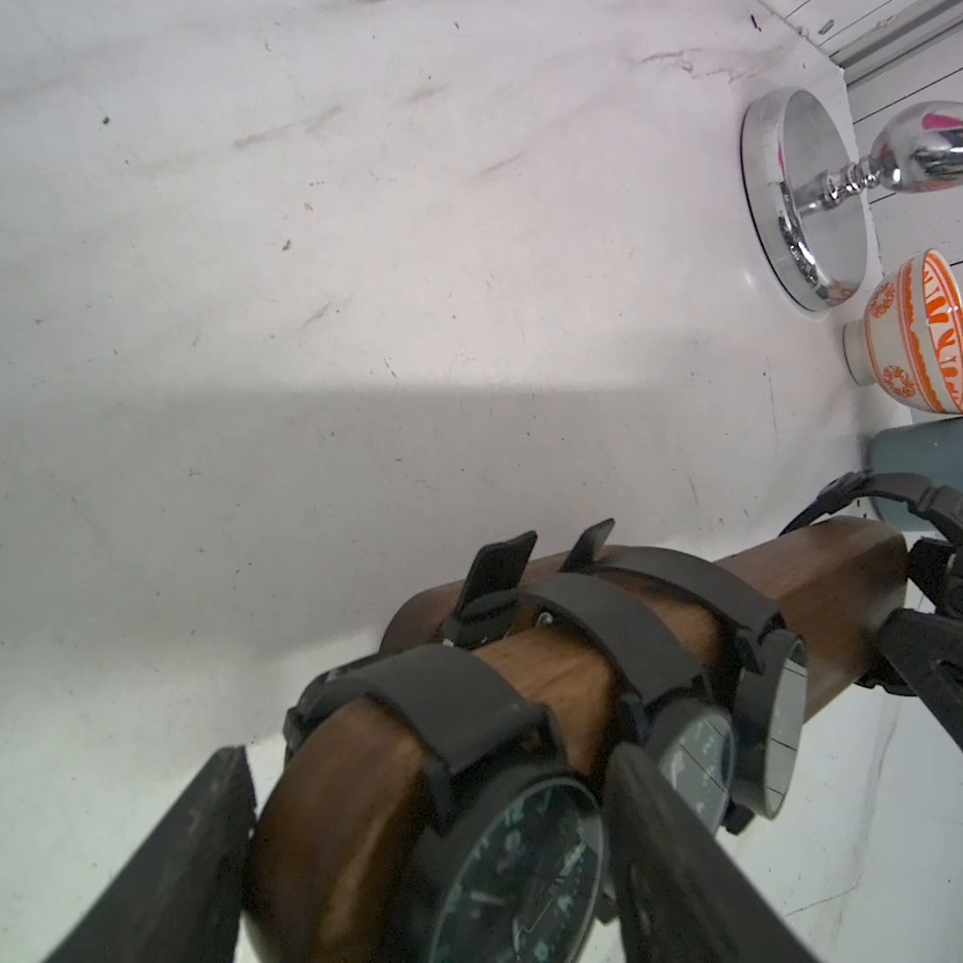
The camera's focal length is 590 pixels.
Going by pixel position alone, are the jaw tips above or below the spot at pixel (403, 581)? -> Below.
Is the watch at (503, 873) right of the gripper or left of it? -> Right.
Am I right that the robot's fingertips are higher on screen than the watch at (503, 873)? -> Yes.
